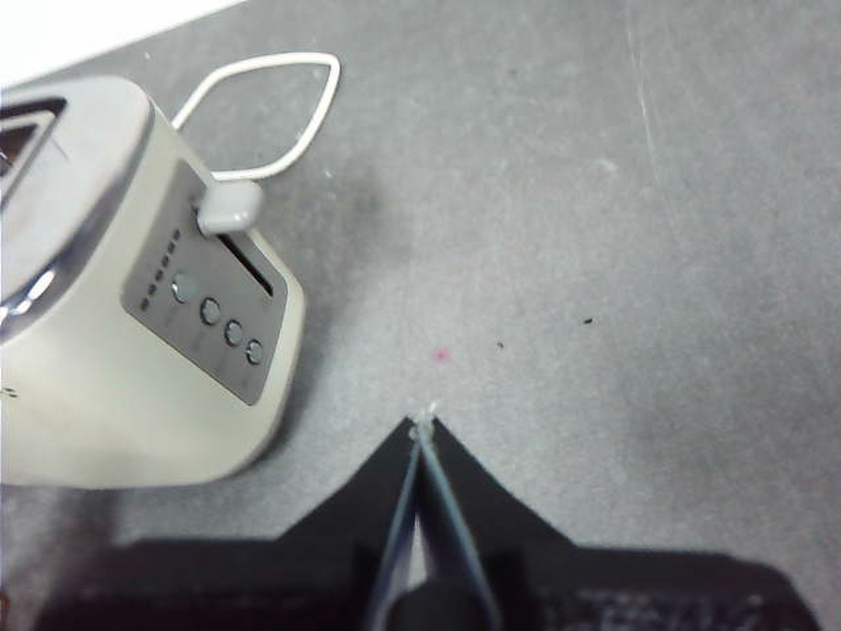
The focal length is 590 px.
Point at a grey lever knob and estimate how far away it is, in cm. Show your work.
Position in the image: (230, 205)
Edges: (197, 210), (262, 205)
Apparent size = sqrt((262 - 197)^2 + (210 - 205)^2) = 65 px
Real size ≈ 3.1 cm
Depth = focal length * real size / apparent size = 590 * 3.1 / 65 = 28.1 cm
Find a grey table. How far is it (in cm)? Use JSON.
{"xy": [632, 235], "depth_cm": 36.4}
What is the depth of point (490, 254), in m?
0.388
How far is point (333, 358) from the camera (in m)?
0.380
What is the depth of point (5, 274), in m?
0.218
